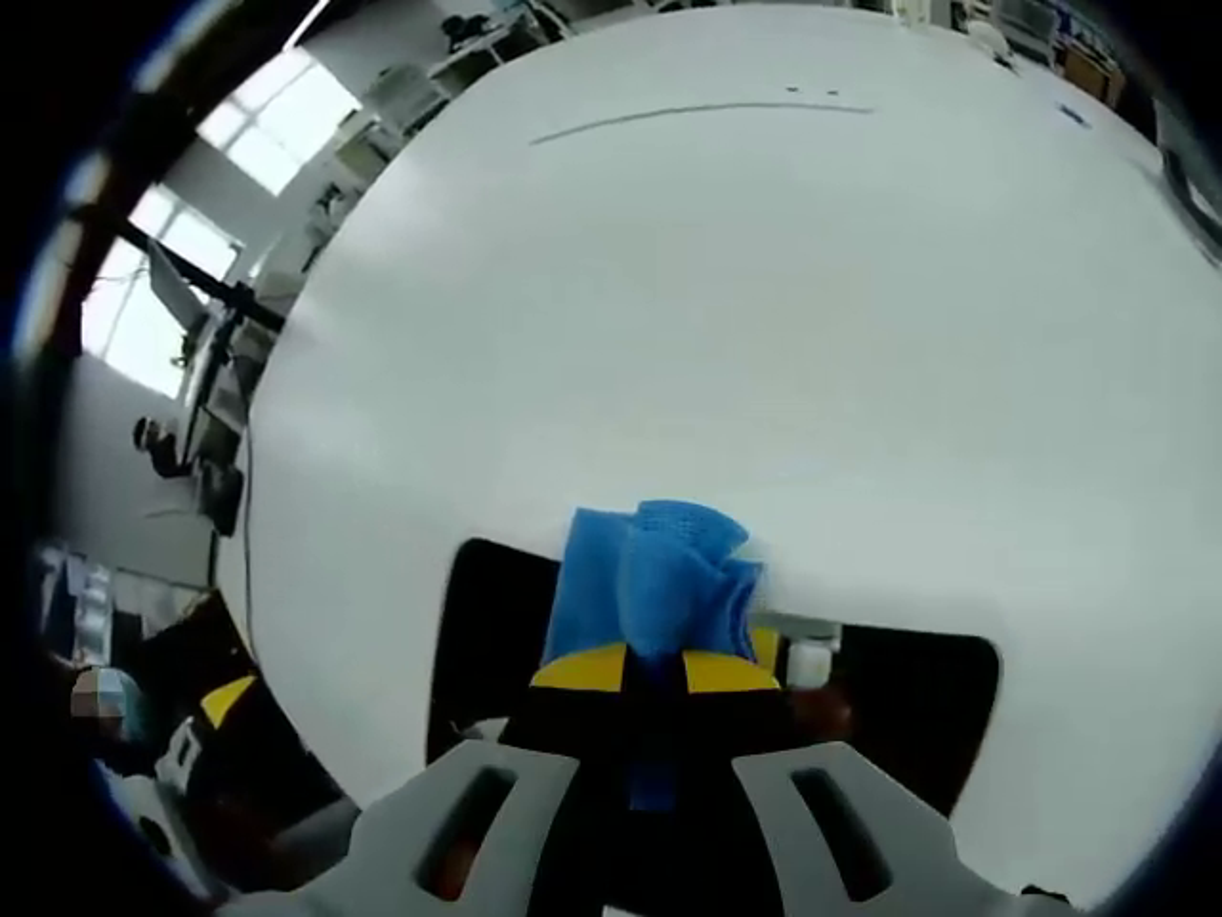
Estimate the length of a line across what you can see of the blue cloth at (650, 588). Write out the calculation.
Actual size ≈ 4.5 cm
Endpoints: (649, 501), (652, 658)
Size in pixels = √((652 - 649)² + (658 - 501)²) = 157 px
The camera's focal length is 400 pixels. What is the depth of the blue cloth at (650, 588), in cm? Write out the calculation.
Depth = focal length × actual size / size in pixels = 400 × 4.5 / 157 = 11.5 cm
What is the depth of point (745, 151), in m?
0.190
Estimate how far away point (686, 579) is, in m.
0.105
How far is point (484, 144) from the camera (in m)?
0.327
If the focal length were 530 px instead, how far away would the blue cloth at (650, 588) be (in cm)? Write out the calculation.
Depth = focal length × actual size / size in pixels = 530 × 4.5 / 157 = 15.2 cm
